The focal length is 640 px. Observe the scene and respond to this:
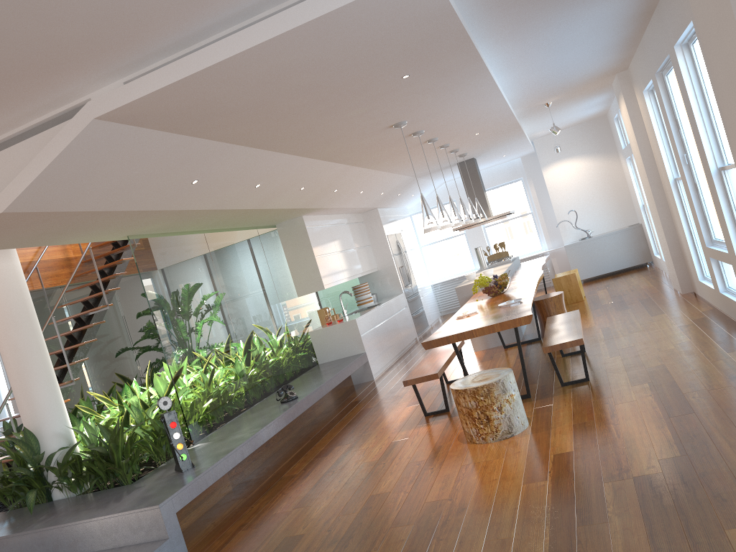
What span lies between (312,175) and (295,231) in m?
1.83

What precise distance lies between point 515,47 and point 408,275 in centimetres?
617

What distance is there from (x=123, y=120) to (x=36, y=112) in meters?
0.47

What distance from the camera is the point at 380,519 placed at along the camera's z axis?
366cm

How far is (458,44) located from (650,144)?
178 inches

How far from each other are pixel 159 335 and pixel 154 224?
96 cm

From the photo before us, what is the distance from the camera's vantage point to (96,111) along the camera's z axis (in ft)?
10.5

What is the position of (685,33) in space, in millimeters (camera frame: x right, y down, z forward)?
(2261, -1728, 4541)

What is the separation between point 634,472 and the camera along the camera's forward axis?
3.26m

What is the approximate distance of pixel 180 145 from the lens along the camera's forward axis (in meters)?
4.06

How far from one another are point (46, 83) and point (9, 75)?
209 mm

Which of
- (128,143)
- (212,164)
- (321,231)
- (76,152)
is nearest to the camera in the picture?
(76,152)

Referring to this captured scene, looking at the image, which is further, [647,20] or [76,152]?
[647,20]

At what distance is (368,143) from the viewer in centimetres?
608

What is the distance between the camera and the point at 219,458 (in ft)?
15.5

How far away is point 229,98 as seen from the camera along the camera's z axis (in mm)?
3532

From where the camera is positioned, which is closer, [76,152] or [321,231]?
[76,152]

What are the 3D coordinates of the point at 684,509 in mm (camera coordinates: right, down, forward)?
(1373, 1011, 2764)

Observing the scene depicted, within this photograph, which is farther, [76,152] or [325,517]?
[325,517]

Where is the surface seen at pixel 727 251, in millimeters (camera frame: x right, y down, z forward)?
(2951, -198, 5229)

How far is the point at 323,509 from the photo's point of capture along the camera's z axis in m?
4.08

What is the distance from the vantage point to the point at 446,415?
5.42 m

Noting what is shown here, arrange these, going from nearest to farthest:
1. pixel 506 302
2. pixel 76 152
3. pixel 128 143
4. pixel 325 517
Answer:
1. pixel 76 152
2. pixel 128 143
3. pixel 325 517
4. pixel 506 302
